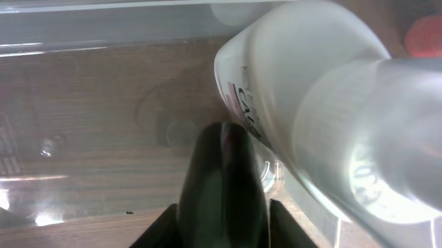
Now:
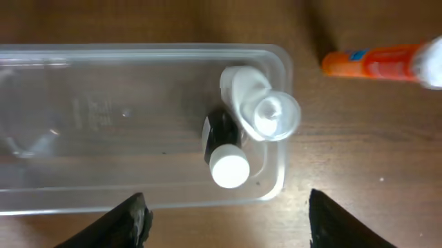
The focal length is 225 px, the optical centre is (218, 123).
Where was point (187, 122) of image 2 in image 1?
[171, 159]
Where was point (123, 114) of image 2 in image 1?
[44, 152]
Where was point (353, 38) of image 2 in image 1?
out of view
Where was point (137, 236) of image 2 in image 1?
on the gripper
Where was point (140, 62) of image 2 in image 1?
[63, 46]
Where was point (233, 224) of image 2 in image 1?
out of view
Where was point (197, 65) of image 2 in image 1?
[181, 47]
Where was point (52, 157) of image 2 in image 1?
out of view
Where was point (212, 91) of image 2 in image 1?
[215, 98]
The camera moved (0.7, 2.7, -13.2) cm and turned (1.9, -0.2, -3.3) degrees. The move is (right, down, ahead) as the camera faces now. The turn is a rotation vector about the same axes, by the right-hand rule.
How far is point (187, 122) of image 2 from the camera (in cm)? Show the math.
Same point in image 1: (171, 159)
Lens distortion: small
Without the rotation = (171, 159) rotated by (-1.9, 0.2, 3.3) degrees = (169, 164)
Parallax in y = 164 - 122 = 42 px
Pixels from centre = 164 - 123 = 41 px
Depth = (focal length × move down - pixels from centre × move ahead) / parallax = (225 × 2.7 - 41 × (-13.2)) / 42 = (607.5 - (-541.2)) / 42 = 1148.7 / 42 = 27.4 cm
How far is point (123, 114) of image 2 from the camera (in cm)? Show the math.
Same point in image 1: (44, 152)
Lens distortion: small
Without the rotation = (44, 152) rotated by (-1.9, 0.2, 3.3) degrees = (43, 149)
Parallax in x = 43 - 123 = -80 px
Pixels from centre = 43 - 218 = -175 px
Depth = (focal length × move right - pixels from centre × move ahead) / parallax = (225 × 0.7 - (-175) × (-13.2)) / (-80) = (157.5 - 2310) / (-80) = -2152.5 / (-80) = 26.9 cm
